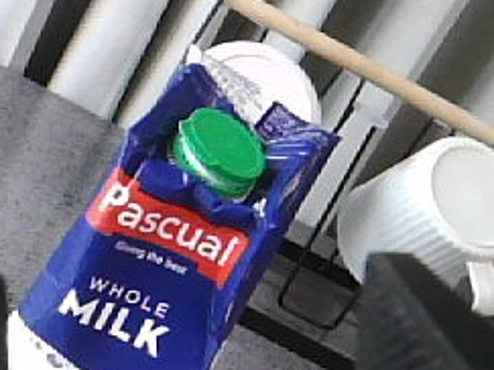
Starting from the middle of the photo, should the arm slide left or right to touch the cup?
(1) right
(2) left
1
Which way should I push the green cap at (x=216, y=145) to get it closer to the cup: left or right, from the camera's view?
(1) left
(2) right
2
If the two objects were slid sideways until they lined up along the camera's line of sight, which would block the other from view, the cup or the green cap at (x=216, y=145)?
(1) the green cap
(2) the cup
1
